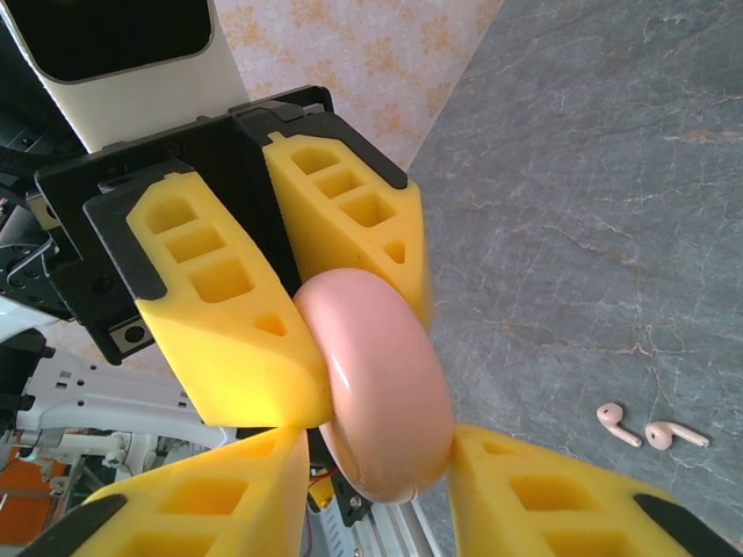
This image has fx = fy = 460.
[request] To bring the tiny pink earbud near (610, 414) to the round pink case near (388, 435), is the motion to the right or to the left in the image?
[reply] Left.
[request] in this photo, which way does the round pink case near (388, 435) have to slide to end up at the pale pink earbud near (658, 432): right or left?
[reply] Right.
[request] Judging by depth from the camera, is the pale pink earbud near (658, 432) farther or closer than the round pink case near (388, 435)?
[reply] Farther.
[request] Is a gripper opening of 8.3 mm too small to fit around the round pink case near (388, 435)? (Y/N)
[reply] Y.
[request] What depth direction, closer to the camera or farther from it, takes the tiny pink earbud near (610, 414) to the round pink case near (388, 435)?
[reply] Closer.
